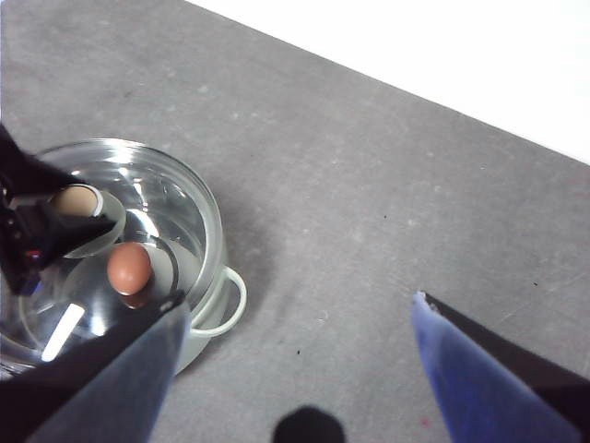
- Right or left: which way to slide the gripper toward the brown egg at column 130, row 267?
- Left
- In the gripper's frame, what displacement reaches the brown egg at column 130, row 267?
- Left 0.176 meters, down 0.128 meters, forward 0.268 meters
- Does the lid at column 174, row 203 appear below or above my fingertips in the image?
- Above
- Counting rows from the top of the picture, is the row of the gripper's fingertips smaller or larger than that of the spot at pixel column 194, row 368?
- Smaller
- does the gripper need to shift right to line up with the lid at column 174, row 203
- No
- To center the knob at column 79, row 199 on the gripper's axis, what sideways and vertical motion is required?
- Left 0.183 meters, down 0.037 meters
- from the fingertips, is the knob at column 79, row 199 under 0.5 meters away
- Yes
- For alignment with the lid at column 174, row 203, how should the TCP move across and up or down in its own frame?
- Left 0.142 meters, down 0.079 meters
